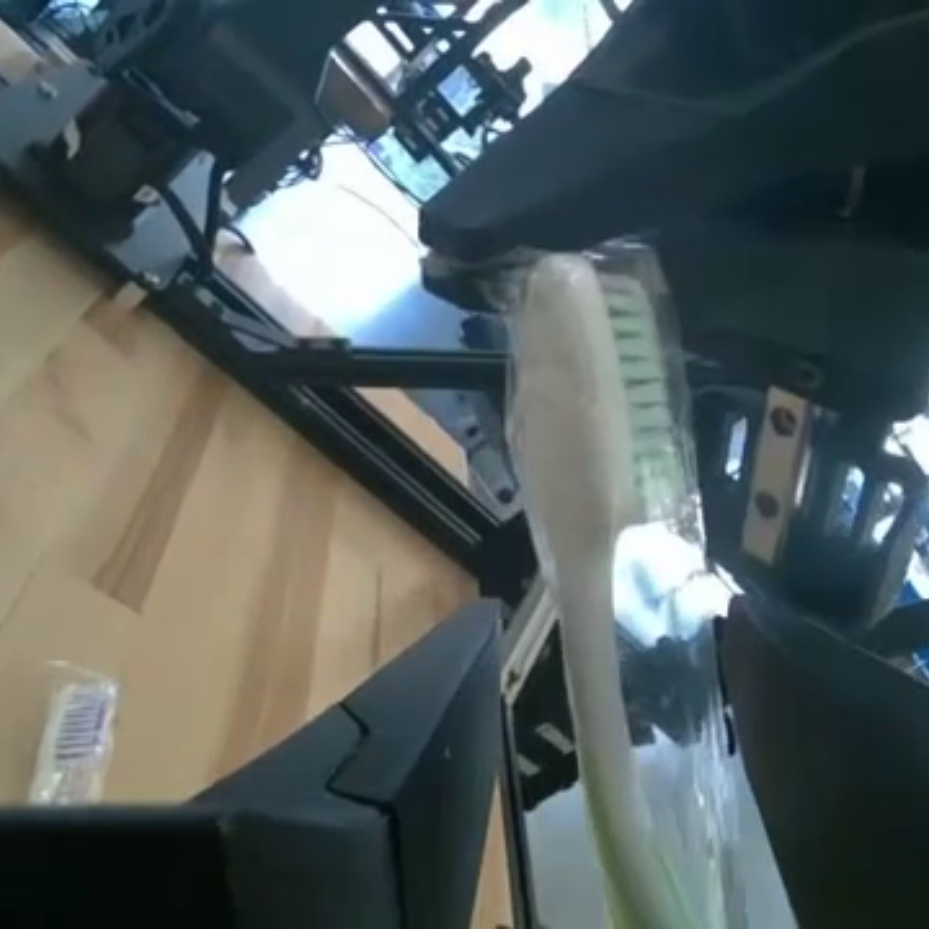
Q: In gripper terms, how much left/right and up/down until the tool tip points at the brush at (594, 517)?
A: left: 5 millimeters / up: 19 millimeters
